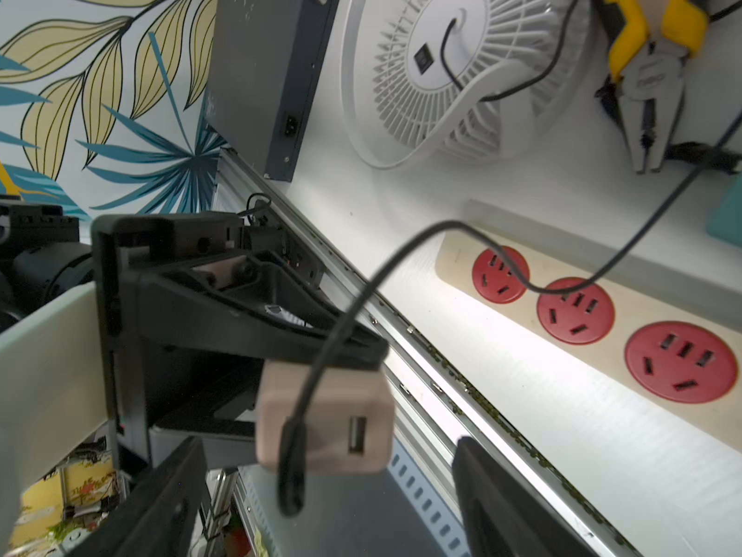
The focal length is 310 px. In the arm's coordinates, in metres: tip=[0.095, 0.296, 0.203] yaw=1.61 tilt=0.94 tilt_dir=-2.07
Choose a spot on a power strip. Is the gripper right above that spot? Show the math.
Power strip: at (691, 360)
Where the gripper would land: (329, 452)
Offset right in the image ≈ 0.068 m
Offset up in the image ≈ 0.011 m
Image right, in the arm's axes = (cos(yaw), sin(yaw)) = (cos(1.61), sin(1.61)) = (-0.039, 0.999)
Image up, in the arm's axes = (-sin(yaw), cos(yaw)) = (-0.999, -0.039)
Move = offset right * image right + offset up * image up = 0.068 * (-0.039, 0.999) + 0.011 * (-0.999, -0.039) = (-0.014, 0.068) m
Goal = tip + move = (0.095, 0.296) + (-0.014, 0.068) = (0.081, 0.364) m
Distance to move = sqrt((-0.014)^2 + 0.068^2) = 0.069 m
Lined up (within 0.02 m)? 0.069 >= 0.02, so no
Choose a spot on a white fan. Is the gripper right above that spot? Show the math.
White fan: at (410, 113)
Where the gripper would land: (329, 452)
Offset right in the image ≈ -0.066 m (measured parallel to the ground, though from here the point appears right of the landing spot)
Offset up in the image ≈ 0.153 m
Image right, in the arm's axes = (cos(yaw), sin(yaw)) = (cos(1.61), sin(1.61)) = (-0.039, 0.999)
Image up, in the arm's axes = (-sin(yaw), cos(yaw)) = (-0.999, -0.039)
Move = offset right * image right + offset up * image up = -0.066 * (-0.039, 0.999) + 0.153 * (-0.999, -0.039) = (-0.150, -0.072) m
Goal = tip + move = (0.095, 0.296) + (-0.150, -0.072) = (-0.055, 0.224) m
Distance to move = sqrt((-0.150)^2 + (-0.072)^2) = 0.166 m
Lined up (within 0.02 m)? 0.166 >= 0.02, so no
